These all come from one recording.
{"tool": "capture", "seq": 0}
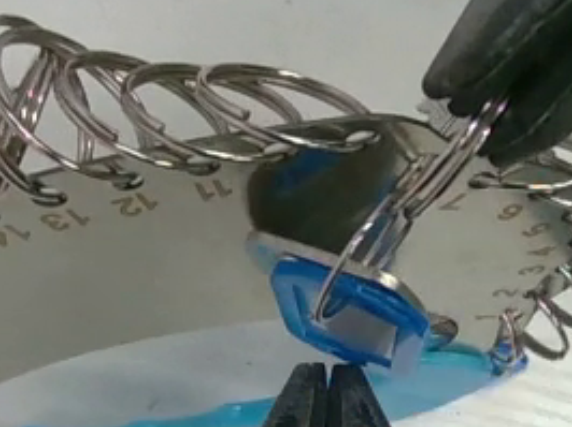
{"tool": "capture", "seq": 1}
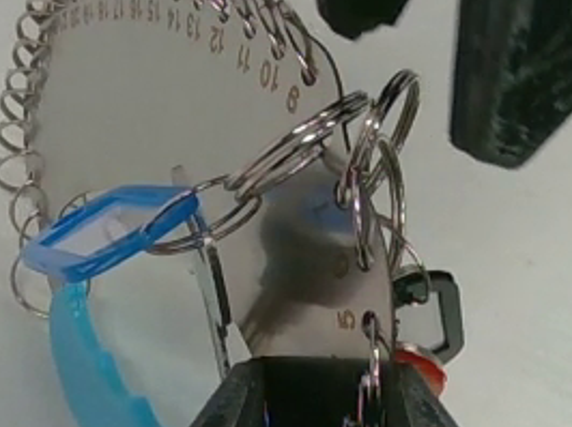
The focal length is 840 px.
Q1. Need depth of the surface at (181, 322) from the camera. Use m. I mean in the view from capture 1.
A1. 0.25 meters.

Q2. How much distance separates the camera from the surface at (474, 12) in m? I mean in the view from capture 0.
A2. 0.08 meters.

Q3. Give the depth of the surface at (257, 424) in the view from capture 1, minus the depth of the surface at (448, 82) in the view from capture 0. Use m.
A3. 0.04 meters.

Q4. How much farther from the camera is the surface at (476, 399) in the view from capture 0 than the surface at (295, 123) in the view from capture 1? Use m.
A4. 0.09 meters.

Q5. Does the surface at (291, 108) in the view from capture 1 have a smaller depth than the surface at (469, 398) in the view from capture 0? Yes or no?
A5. Yes.

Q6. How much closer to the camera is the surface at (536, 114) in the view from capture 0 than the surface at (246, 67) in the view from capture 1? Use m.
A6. 0.07 meters.

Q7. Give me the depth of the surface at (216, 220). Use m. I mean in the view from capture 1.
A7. 0.13 meters.

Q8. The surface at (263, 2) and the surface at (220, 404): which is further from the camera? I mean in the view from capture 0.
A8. The surface at (263, 2).

